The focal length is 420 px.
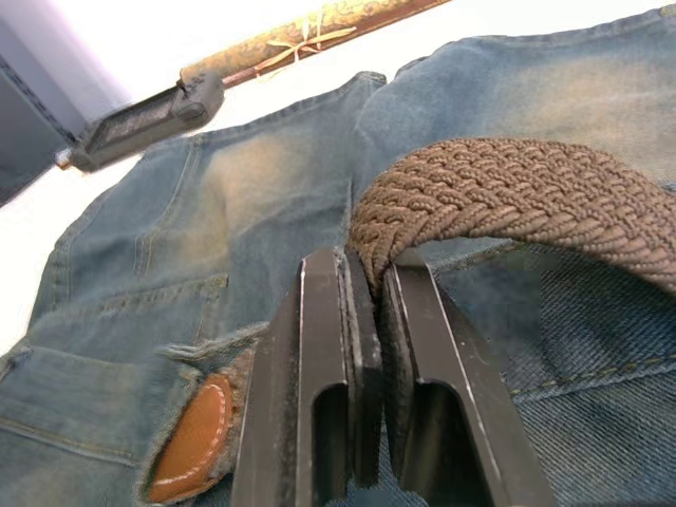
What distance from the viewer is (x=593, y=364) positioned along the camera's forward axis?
99 mm

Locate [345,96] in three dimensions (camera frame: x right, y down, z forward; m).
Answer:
(0.009, -0.130, 0.351)

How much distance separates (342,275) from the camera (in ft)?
0.26

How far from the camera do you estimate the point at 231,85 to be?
1.775 feet

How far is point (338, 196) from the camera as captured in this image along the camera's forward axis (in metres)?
0.23

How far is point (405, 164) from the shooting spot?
8.4cm

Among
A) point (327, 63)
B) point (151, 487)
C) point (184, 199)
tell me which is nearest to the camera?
point (151, 487)

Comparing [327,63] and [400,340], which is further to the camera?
[327,63]

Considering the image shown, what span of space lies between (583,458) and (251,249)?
7.22 inches

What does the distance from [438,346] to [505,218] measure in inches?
1.10

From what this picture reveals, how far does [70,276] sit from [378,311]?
29.8cm

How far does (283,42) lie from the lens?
0.51 meters

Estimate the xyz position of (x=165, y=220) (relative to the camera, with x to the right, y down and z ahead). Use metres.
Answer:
(-0.130, -0.022, 0.315)

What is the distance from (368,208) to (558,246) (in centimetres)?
3.7

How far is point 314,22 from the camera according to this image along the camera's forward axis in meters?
0.50

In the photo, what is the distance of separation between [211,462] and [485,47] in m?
0.30

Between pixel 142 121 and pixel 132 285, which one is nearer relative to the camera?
pixel 132 285

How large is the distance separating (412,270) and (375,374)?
0.02 metres

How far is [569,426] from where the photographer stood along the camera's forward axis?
9.7cm

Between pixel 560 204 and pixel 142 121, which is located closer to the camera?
pixel 560 204

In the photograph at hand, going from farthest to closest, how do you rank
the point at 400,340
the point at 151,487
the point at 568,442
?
1. the point at 151,487
2. the point at 568,442
3. the point at 400,340

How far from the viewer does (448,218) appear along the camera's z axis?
0.07 metres

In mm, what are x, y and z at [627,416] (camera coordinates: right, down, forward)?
(67, 39, 94)
